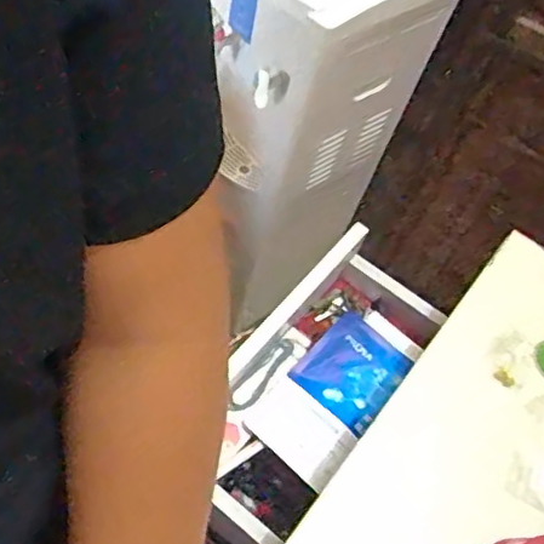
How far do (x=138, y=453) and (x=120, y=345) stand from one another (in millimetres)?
58

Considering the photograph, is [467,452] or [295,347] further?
[295,347]

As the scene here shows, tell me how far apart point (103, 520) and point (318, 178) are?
93.6 centimetres

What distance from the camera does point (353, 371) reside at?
2.191 feet

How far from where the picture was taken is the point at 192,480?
0.969 feet

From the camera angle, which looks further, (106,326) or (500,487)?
(500,487)

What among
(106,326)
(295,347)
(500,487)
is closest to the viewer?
(106,326)

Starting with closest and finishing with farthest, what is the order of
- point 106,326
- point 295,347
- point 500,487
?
1. point 106,326
2. point 500,487
3. point 295,347

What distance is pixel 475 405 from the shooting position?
0.619 meters

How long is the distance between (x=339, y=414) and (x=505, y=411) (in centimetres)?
14.2

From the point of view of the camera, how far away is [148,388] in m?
0.274

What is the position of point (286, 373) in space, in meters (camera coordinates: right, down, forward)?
(0.012, 0.100, 0.667)

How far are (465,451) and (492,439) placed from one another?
2.4 centimetres

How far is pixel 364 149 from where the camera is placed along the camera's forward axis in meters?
1.096

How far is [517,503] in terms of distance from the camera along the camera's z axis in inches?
22.13

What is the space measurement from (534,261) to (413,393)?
176mm

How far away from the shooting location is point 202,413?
282 millimetres

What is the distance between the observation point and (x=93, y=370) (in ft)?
0.859

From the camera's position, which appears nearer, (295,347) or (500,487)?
(500,487)

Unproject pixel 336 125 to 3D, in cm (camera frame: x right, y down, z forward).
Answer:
(10.0, -23.7, 111.9)

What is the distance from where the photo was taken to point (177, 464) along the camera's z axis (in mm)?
292

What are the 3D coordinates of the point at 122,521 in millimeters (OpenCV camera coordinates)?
(-67, 113, 297)

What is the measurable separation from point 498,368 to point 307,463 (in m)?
0.189
